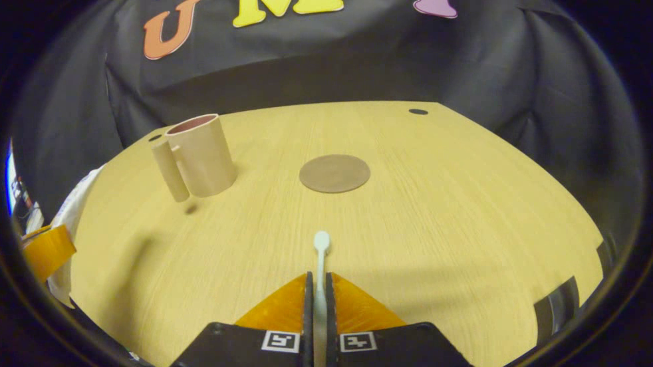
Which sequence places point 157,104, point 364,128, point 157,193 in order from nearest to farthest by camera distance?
point 157,193, point 364,128, point 157,104

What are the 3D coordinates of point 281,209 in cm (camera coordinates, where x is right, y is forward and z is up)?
(-4.6, 21.2, -3.0)

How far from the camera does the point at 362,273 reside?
14.3 cm

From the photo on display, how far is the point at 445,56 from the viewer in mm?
462

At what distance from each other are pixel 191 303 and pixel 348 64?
0.669 m

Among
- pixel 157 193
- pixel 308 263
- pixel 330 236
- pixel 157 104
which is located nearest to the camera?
pixel 308 263

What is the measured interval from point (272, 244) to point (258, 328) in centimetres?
10.1

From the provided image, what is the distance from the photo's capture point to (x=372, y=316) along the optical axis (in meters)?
0.086

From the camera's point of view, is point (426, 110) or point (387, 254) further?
point (426, 110)

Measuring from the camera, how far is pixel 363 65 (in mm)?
526

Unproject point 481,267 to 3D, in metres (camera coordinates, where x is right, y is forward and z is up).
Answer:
(0.128, 0.127, -0.079)

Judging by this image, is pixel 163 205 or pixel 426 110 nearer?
pixel 163 205

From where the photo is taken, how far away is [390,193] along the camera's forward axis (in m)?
0.225

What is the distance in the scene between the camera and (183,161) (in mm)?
203

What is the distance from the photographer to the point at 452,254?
0.146 meters

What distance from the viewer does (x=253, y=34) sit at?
0.459 metres

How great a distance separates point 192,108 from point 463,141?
2.687 ft

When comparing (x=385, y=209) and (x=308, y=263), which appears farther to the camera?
(x=385, y=209)

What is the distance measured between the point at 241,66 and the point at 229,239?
60.4 cm

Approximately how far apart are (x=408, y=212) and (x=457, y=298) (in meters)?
0.108

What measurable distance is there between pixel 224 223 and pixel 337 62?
56.8 cm

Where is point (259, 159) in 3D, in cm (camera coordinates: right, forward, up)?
(-10.4, 31.7, 4.2)

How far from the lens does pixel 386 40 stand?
1.519 ft
